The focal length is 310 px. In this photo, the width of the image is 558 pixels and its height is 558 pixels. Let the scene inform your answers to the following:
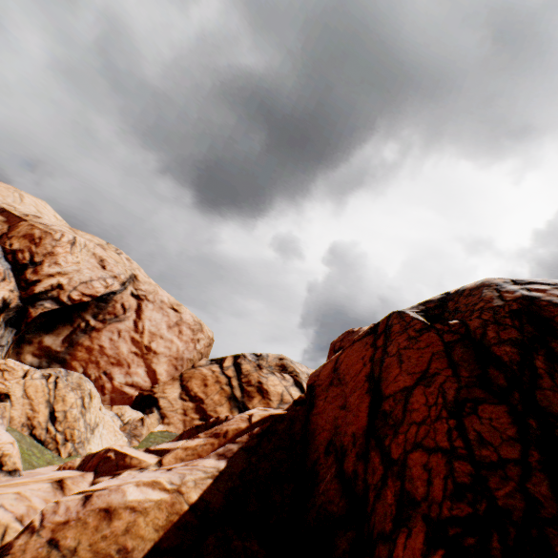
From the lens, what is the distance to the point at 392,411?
1071 centimetres

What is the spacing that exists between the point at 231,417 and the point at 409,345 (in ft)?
41.1

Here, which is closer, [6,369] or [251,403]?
[6,369]

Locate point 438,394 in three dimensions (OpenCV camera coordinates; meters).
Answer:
(4.89, 3.56, 9.64)

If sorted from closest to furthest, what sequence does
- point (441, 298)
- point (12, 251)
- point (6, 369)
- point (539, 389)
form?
point (539, 389) < point (441, 298) < point (6, 369) < point (12, 251)

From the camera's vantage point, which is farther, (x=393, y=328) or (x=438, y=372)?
(x=393, y=328)

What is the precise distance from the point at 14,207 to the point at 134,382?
972 inches

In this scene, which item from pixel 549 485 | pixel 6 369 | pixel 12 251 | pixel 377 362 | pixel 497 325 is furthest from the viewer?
pixel 12 251

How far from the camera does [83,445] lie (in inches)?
862

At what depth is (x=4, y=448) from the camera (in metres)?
15.0

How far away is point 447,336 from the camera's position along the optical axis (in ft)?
38.0

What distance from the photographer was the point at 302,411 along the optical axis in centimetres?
1468

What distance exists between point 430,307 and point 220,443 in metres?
12.7

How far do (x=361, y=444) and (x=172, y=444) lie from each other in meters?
12.1

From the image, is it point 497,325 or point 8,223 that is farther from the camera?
point 8,223

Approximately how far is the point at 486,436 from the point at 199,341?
39.5m

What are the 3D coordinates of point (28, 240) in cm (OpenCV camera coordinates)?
(-2579, -390, 3051)

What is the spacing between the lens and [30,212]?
3496cm

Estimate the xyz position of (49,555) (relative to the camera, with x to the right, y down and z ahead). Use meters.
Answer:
(-6.10, 7.32, 8.05)

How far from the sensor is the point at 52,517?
8.94 m

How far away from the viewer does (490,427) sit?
27.7 feet

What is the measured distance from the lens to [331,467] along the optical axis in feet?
38.5

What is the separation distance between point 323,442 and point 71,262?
33.0m
